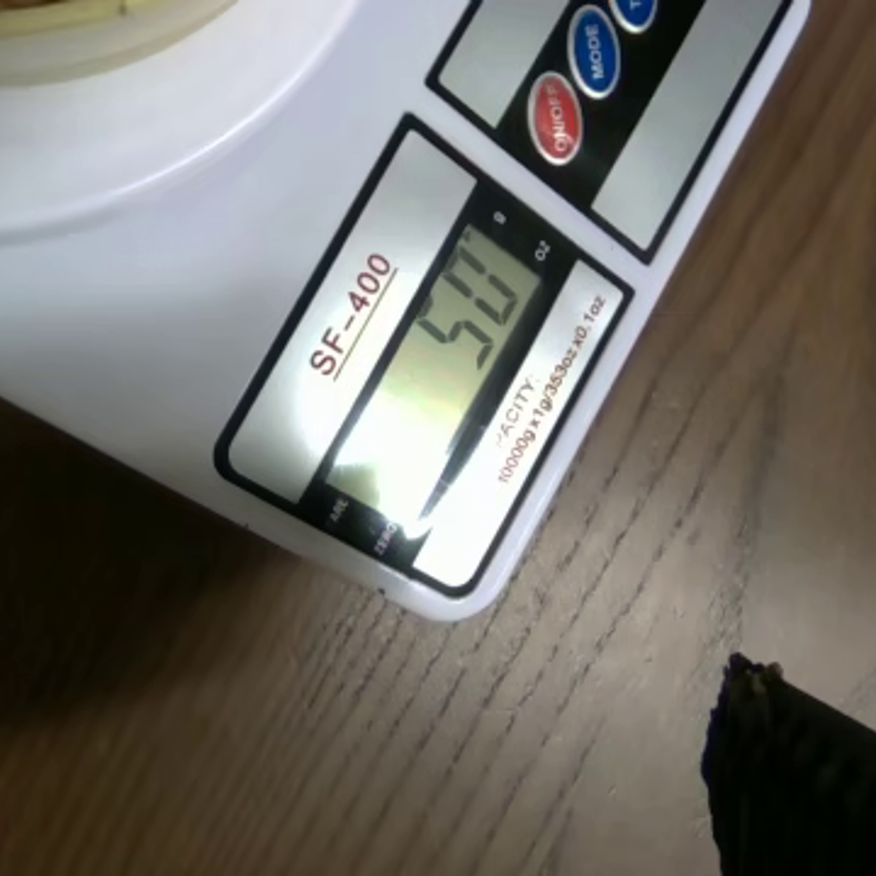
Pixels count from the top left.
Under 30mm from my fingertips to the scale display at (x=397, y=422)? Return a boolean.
False

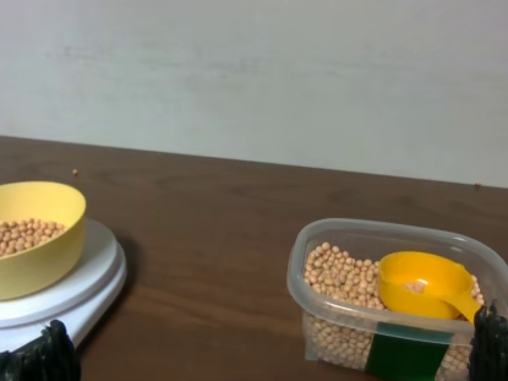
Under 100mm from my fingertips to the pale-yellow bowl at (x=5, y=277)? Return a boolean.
False

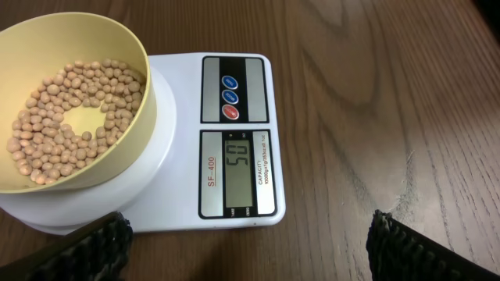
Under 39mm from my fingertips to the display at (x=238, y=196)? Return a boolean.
False

